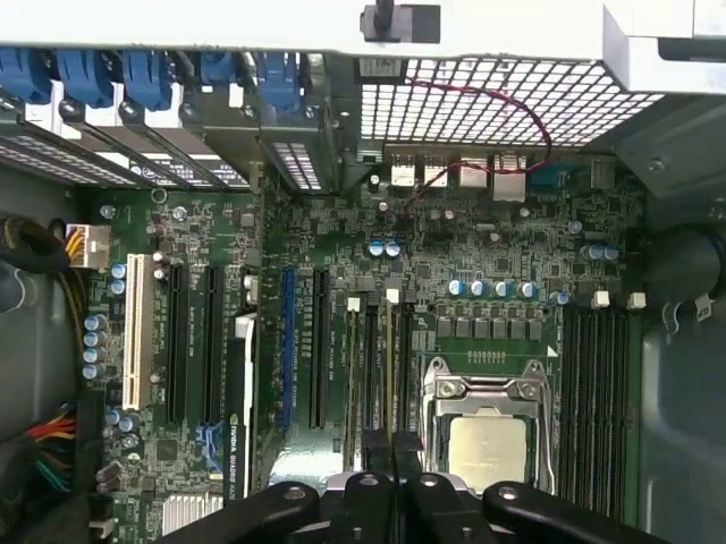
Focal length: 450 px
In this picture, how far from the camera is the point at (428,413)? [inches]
10.0in
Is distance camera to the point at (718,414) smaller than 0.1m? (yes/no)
no
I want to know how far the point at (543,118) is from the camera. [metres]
0.186m
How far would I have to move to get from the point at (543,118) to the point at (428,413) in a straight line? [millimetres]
164mm
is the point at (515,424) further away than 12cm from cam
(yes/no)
yes
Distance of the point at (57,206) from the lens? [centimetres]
23.9cm
